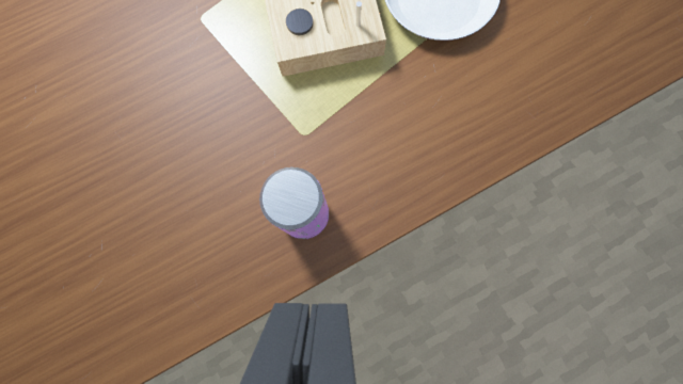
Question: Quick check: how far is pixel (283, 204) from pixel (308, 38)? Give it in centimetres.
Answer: 26 centimeters

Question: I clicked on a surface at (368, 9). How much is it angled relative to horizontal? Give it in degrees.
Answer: 0°

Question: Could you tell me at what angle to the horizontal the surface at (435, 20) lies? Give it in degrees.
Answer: 0°

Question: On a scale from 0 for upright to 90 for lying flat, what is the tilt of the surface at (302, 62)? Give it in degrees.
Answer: 1°

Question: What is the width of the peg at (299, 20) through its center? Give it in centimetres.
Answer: 4 centimeters

